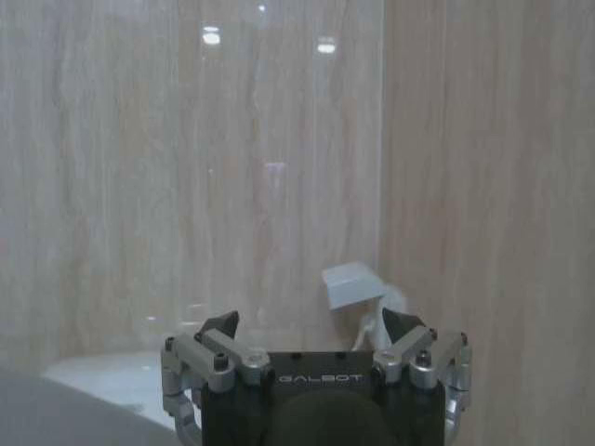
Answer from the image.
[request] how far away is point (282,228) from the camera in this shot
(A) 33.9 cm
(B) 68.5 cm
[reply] (B)
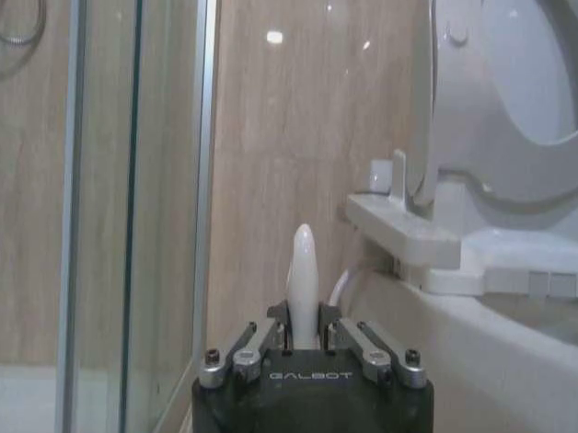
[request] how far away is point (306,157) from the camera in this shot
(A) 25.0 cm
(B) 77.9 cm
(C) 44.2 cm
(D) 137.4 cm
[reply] (B)
